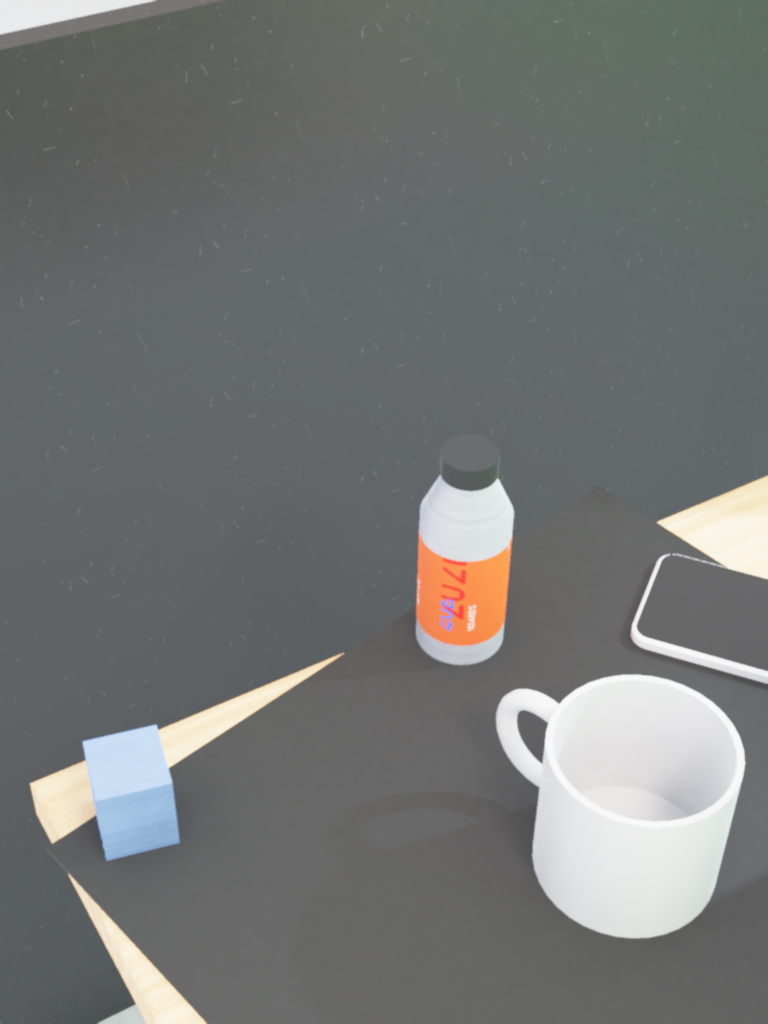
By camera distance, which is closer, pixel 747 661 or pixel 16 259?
pixel 747 661

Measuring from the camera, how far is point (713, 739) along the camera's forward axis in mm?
725

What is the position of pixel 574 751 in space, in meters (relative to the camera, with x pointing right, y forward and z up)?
(0.092, 0.752, -0.116)

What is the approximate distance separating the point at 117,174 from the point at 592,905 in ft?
1.735

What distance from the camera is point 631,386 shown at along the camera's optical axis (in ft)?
4.414

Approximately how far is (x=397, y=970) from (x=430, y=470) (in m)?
0.617

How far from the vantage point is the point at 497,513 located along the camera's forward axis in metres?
0.792

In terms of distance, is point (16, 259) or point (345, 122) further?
point (345, 122)

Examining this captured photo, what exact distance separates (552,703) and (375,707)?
5.00 inches

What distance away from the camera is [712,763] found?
73.2cm

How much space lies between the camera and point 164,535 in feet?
3.800

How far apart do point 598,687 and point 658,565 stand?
0.188m

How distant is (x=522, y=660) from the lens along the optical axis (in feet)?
2.798

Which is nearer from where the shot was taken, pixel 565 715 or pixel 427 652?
pixel 565 715

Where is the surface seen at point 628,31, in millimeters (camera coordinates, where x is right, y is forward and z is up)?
(174, 1107, 343)

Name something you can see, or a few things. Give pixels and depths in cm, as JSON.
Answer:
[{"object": "mug", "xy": [635, 775], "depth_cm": 77.5}, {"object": "block", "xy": [132, 792], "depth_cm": 72.4}]

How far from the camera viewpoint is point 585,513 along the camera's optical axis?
0.946 meters

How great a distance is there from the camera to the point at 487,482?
78.0 centimetres
